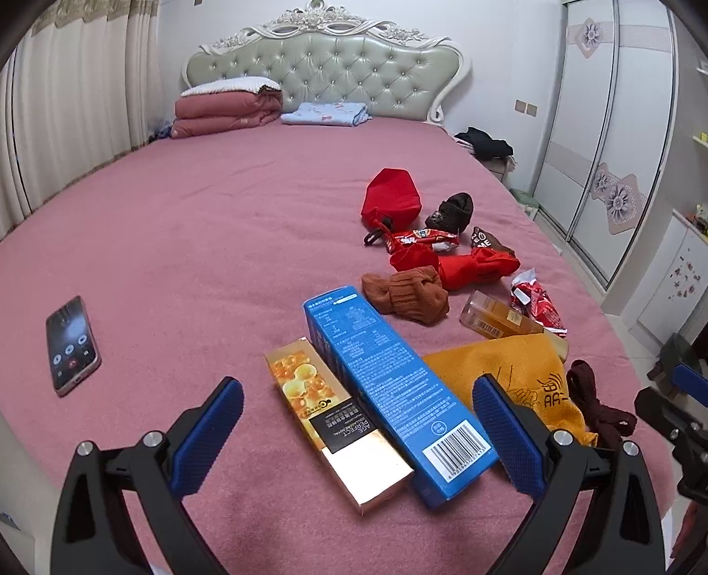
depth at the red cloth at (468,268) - 29.5 cm.
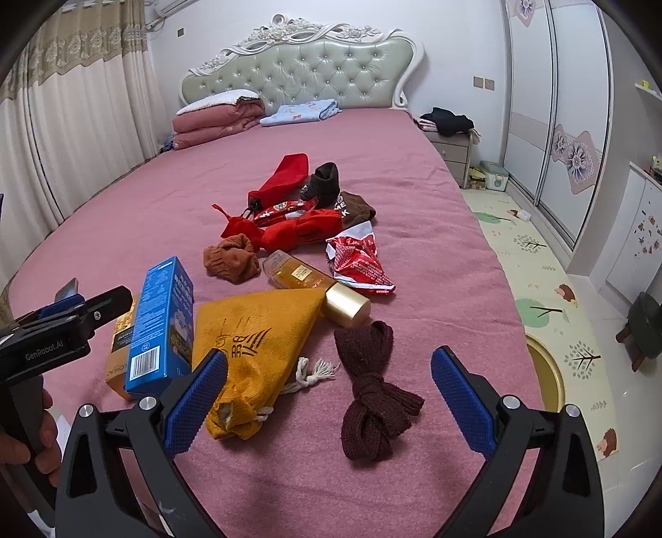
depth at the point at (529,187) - 129.0 cm.
